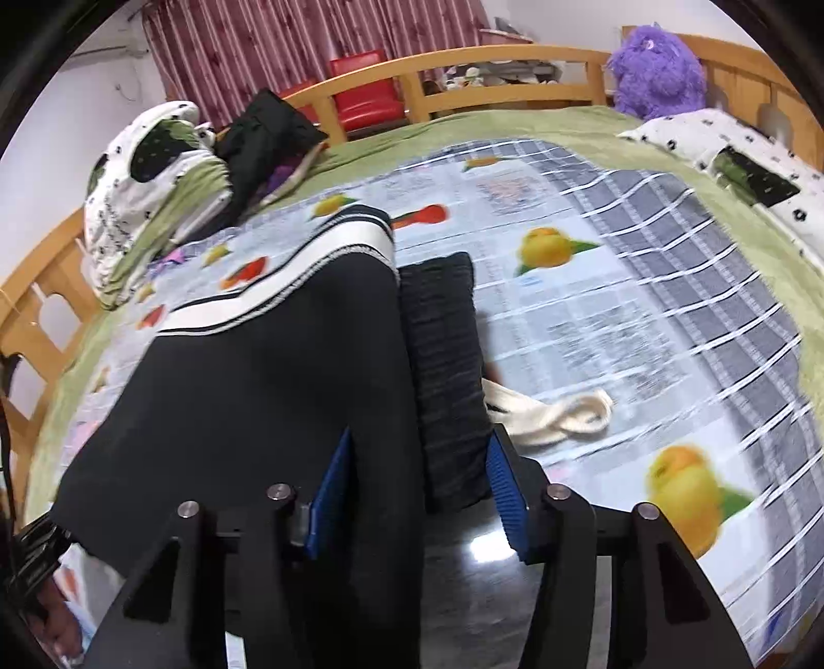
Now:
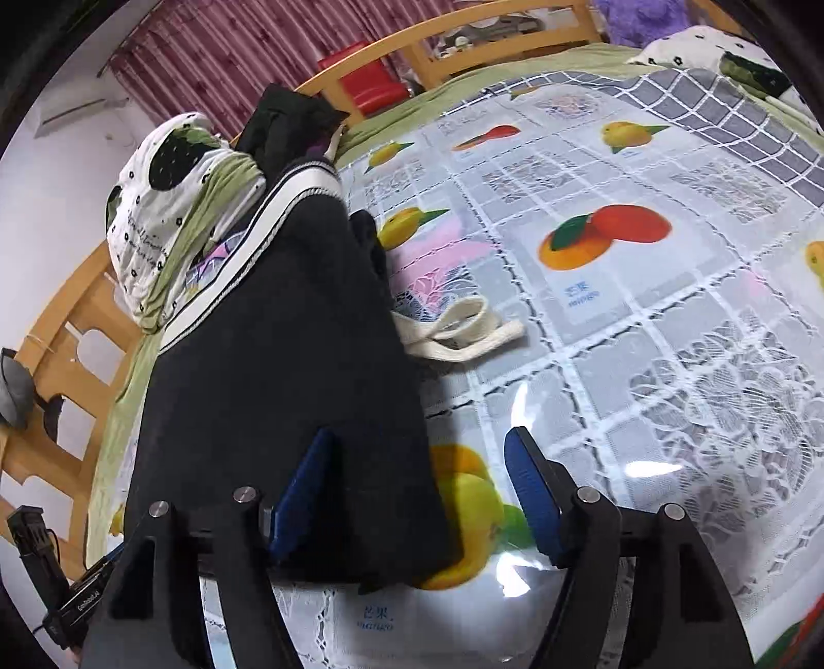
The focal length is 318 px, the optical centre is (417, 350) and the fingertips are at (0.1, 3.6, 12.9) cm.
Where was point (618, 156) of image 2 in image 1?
[517, 281]
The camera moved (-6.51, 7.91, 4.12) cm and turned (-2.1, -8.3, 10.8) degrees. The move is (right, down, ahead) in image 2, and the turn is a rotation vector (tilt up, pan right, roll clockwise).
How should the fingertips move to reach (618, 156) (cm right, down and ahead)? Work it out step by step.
Match in image 1: (517, 281)
Lens distortion: too large to triangulate
Depth by eye ≈ 18.7 cm
Right of the camera ≈ 16.6 cm
Down from the camera ≈ -16.1 cm
Offset = (right, down, depth) - fingertips = (16.6, -16.1, 18.7) - (0.1, 3.6, 12.9) = (16.5, -19.7, 5.8) cm
Between the fingers? no
